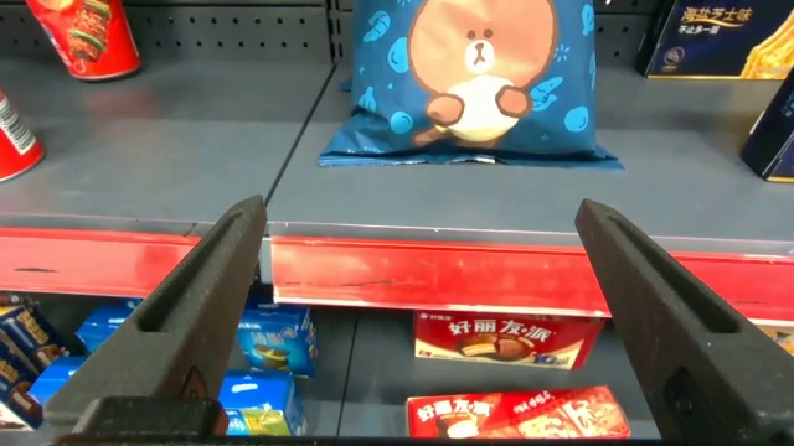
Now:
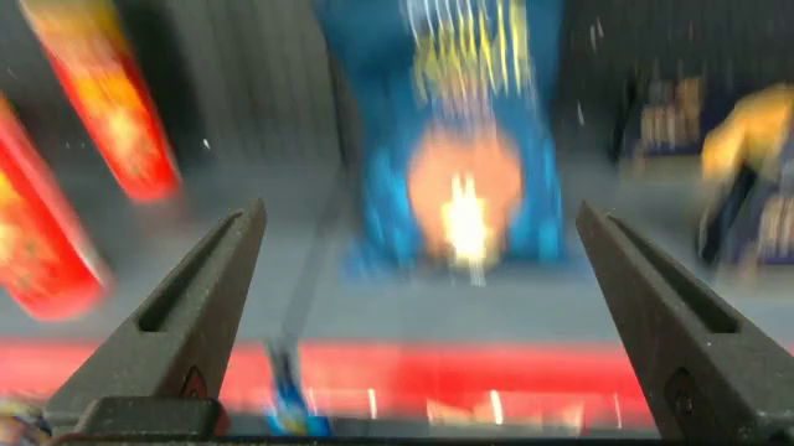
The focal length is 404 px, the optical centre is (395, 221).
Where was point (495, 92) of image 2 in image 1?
out of view
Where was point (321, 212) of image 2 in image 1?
[305, 109]
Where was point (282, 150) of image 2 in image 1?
[263, 44]
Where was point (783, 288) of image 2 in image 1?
out of view
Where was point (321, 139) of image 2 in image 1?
[309, 32]
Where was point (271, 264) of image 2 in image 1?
[241, 156]
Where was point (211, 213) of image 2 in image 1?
[176, 104]
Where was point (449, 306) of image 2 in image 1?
[452, 206]
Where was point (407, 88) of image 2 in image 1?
out of view
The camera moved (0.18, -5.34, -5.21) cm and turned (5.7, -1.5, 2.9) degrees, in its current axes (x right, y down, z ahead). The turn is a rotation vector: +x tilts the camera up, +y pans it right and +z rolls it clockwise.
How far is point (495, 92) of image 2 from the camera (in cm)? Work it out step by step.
Same point in image 1: out of view, so can't triangulate
Depth by eye ≈ 28.3 cm
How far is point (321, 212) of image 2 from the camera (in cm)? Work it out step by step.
Same point in image 1: (305, 109)
Lens distortion: small
Without the rotation = (305, 109) rotated by (-5.7, 1.5, -2.9) degrees = (313, 156)
Shift in y = 156 − 212 = -56 px
Pixels from centre = 156 − 221 = -65 px
Depth = (focal length × move down − pixels from centre × move ahead) ÷ shift = (404 × (-5.34) − (-65) × (-5.21)) ÷ (-56) = (-2157.36 − 338.65) ÷ (-56) = -2496.01 ÷ (-56) = 44.6 cm
